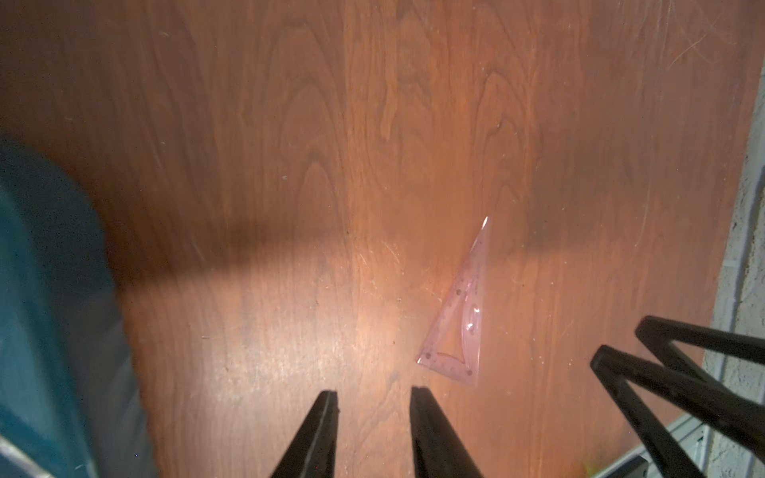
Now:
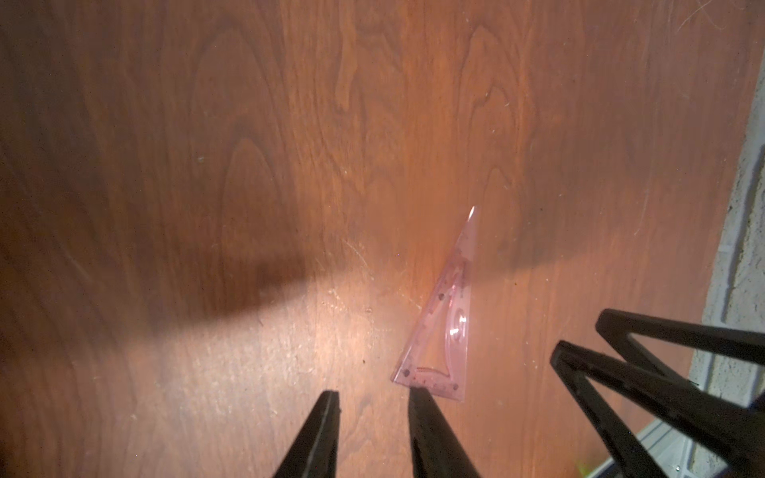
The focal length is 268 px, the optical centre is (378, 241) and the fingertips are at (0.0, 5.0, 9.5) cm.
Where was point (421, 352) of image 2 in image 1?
[441, 339]
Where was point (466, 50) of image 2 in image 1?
[482, 91]
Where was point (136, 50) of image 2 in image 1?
[249, 101]
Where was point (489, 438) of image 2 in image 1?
[499, 425]
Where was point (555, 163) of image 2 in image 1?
[558, 181]
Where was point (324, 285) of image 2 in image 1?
[366, 276]
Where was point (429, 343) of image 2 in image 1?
[448, 331]
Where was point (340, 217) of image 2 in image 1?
[380, 223]
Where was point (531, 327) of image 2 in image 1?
[537, 325]
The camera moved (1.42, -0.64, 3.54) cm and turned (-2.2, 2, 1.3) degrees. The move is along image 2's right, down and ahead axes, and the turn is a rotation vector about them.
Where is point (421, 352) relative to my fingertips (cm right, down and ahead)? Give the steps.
Same point in image 1: (441, 339)
Lens distortion: small
Corrected for the turn = (441, 339) rotated by (2.2, -2, -1.3) degrees = (432, 325)
Shift in y = 325 − 352 = -27 px
Pixels from centre = 325 − 241 = 84 px
Depth = (focal length × move down − pixels from centre × move ahead) ÷ shift = (268 × (-0.64) − 84 × 3.54) ÷ (-27) = (-171.52 − 297.36) ÷ (-27) = -468.88 ÷ (-27) = 17.4 cm
Right of the camera ≈ 2.8 cm
Down from the camera ≈ 6.7 cm
From the fingertips = (right, down, depth) − fingertips = (2.8, 6.7, 17.4) − (0.0, 5.0, 9.5) = (2.8, 1.7, 7.9) cm
Is that point where the fingertips would close? no
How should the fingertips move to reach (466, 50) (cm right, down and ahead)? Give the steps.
Same point in image 1: (482, 91)
Lens distortion: small
Corrected for the turn = (482, 91) rotated by (2.2, -2, -1.3) degrees = (470, 77)
Shift in y = 77 − 50 = 27 px
Pixels from centre = 77 − 241 = -164 px
Depth = (focal length × move down − pixels from centre × move ahead) ÷ shift = (268 × (-0.64) − (-164) × 3.54) ÷ 27 = (-171.52 − (-580.56)) ÷ 27 = 409.04 ÷ 27 = 15.1 cm
Right of the camera ≈ 5.0 cm
Down from the camera ≈ -10.1 cm
From the fingertips = (right, down, depth) − fingertips = (5.0, -10.1, 15.1) − (0.0, 5.0, 9.5) = (5.0, -15.1, 5.6) cm
Is that point where the fingertips would close? no
